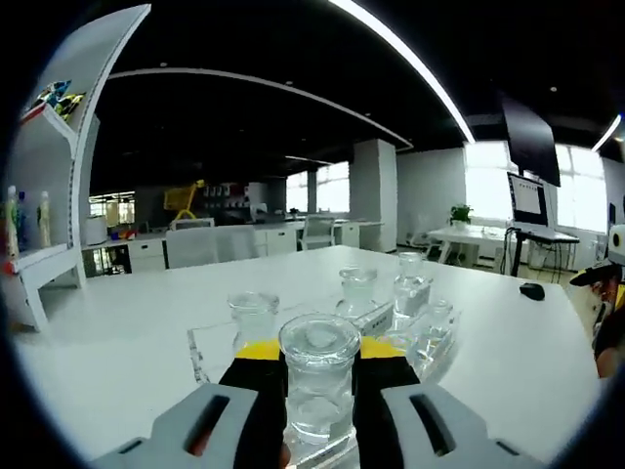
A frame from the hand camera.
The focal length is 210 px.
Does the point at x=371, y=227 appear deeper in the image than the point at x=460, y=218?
yes
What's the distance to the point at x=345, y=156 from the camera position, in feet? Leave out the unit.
16.2
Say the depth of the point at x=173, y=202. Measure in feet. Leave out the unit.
6.2
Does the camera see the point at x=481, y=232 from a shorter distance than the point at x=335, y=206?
yes
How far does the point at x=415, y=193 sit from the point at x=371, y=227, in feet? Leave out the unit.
5.9
